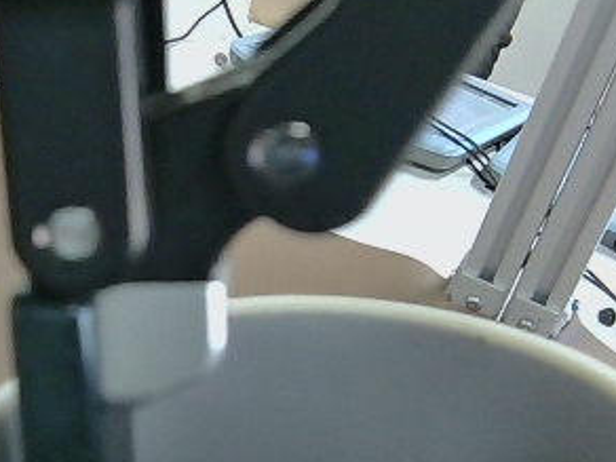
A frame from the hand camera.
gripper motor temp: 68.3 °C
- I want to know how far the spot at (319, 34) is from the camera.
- 8.6 cm
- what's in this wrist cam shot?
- A black gripper linkage is close up at the rim of a pale round container, with metal framing, cables and some bluish equipment on a white surface behind.
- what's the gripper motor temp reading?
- 68.3 °C
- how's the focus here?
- Soft, with the foreground blurry
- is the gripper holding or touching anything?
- Its fingertip overlaps the rim of a round, open container, but I can't tell for sure if it's gripping it.
